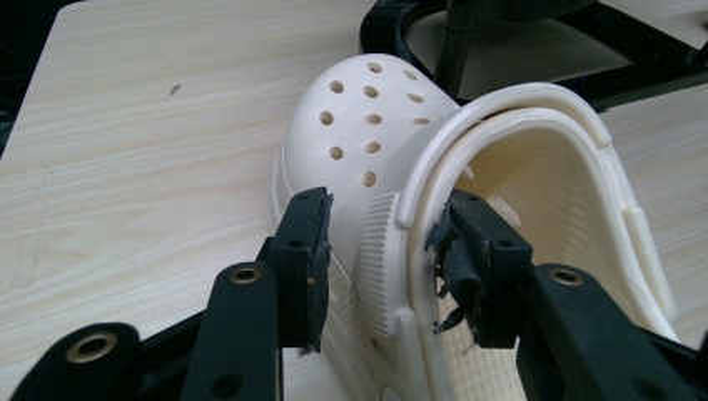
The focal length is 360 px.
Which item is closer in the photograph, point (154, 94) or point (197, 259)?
point (197, 259)

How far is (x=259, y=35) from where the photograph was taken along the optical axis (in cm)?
34.9

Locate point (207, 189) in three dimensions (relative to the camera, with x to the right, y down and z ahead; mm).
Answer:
(-87, -6, 218)

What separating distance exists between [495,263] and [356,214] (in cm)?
5.9

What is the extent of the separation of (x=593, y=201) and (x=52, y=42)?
1.466ft

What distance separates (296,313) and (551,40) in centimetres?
38.0

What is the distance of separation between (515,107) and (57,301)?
21.2cm

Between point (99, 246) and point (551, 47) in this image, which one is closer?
point (99, 246)

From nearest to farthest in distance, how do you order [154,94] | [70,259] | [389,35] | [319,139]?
[319,139] < [70,259] < [154,94] < [389,35]

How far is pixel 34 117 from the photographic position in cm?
26.3

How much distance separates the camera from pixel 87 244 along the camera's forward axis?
0.192 meters

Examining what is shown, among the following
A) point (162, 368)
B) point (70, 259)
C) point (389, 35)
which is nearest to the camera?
point (162, 368)

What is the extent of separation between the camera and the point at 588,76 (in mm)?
285

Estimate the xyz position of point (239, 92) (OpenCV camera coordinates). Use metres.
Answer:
(-0.089, -0.085, 0.286)

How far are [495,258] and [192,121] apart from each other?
24.8 centimetres

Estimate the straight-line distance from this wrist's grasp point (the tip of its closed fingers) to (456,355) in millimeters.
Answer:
79

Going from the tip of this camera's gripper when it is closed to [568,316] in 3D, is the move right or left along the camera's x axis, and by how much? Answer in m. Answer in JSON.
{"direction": "right", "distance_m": 0.024}

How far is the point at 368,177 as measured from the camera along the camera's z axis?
0.136 m

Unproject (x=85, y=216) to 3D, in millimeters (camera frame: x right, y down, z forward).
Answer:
(-152, 9, 204)

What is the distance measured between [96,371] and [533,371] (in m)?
0.072

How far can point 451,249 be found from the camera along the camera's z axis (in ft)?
0.272

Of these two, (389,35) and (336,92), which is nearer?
(336,92)

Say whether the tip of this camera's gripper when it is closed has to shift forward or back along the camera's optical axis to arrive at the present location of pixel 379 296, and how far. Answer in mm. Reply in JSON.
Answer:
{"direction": "back", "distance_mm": 26}

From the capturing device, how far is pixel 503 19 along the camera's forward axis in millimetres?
174

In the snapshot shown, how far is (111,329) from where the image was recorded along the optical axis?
0.058 metres

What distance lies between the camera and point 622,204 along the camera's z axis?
10.4 centimetres

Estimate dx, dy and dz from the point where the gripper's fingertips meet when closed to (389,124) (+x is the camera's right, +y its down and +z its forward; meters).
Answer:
(0.006, -0.040, 0.046)
